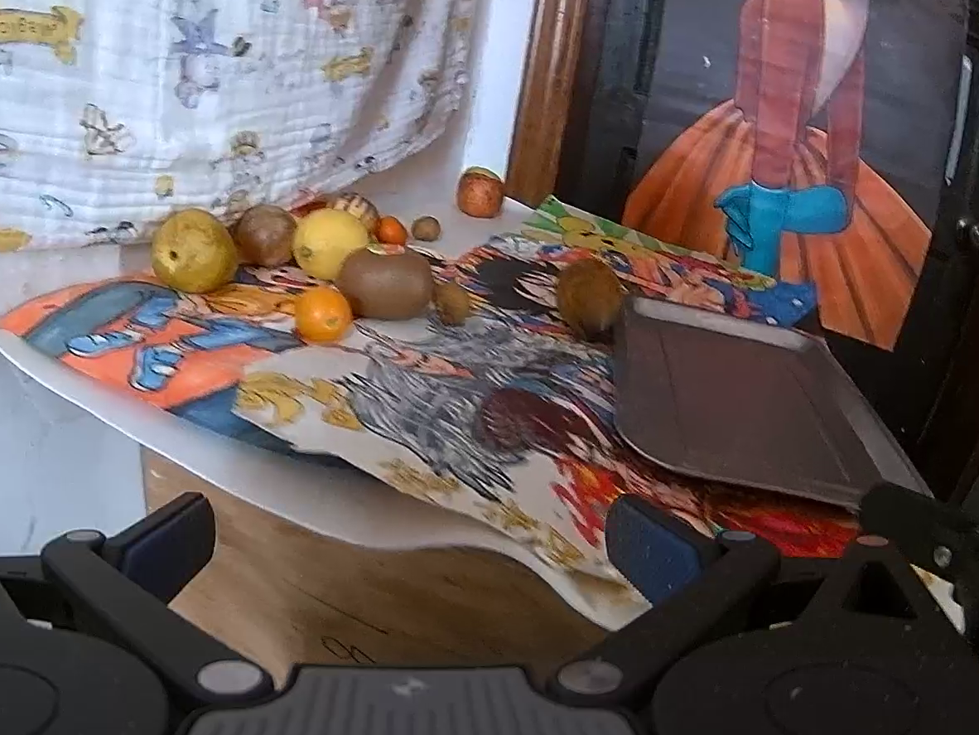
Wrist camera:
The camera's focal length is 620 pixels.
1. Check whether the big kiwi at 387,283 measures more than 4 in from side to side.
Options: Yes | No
No
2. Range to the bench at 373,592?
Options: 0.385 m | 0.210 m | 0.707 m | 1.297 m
0.385 m
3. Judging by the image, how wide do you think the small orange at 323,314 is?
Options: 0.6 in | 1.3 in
1.3 in
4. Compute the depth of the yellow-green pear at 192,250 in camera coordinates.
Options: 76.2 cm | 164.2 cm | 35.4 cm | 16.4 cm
35.4 cm
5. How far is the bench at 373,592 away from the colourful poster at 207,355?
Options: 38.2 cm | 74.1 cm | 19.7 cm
19.7 cm
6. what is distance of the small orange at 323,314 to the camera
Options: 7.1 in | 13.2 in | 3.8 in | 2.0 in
13.2 in
